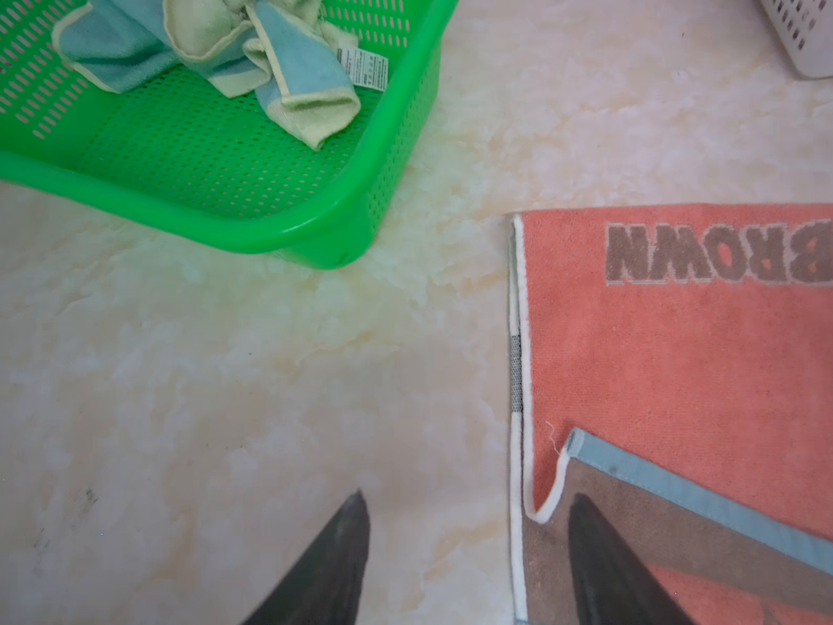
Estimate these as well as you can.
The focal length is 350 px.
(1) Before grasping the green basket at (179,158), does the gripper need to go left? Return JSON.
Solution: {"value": true}
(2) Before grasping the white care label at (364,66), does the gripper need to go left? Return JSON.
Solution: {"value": true}
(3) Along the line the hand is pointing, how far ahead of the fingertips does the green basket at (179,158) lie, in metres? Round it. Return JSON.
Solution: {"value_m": 0.27}
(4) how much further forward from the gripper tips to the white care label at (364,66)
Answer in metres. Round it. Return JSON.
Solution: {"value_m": 0.30}
